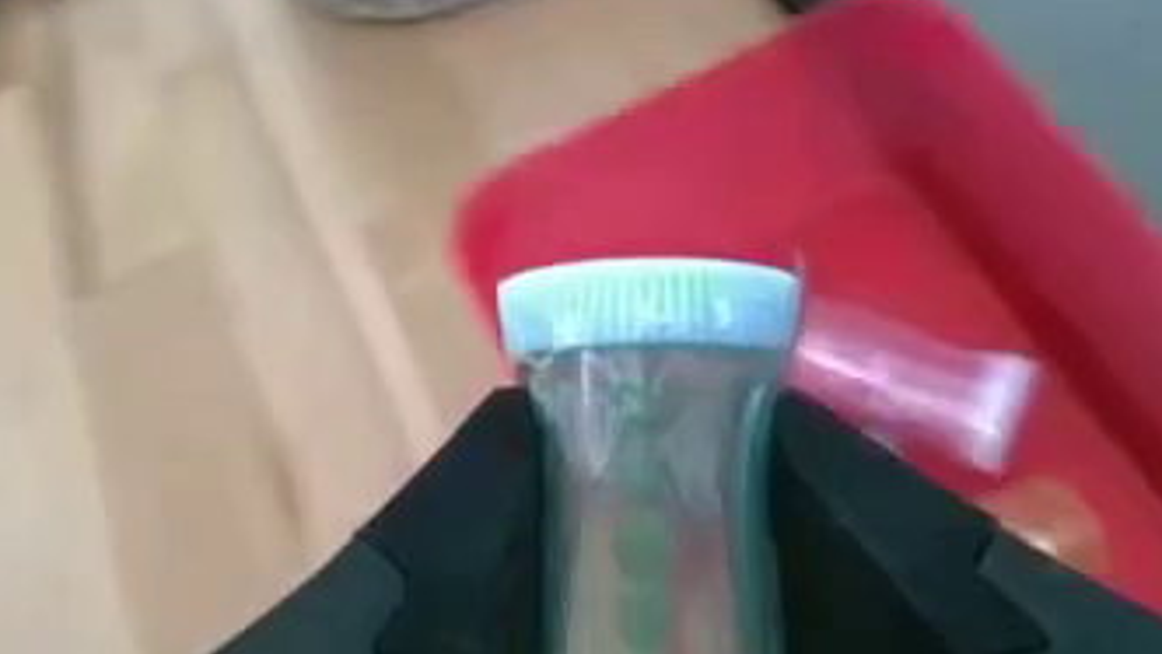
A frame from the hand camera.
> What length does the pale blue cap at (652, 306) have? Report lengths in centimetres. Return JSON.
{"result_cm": 2.6}
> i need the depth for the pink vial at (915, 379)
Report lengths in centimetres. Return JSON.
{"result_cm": 25.1}
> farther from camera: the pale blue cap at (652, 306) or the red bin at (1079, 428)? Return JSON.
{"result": "red bin"}
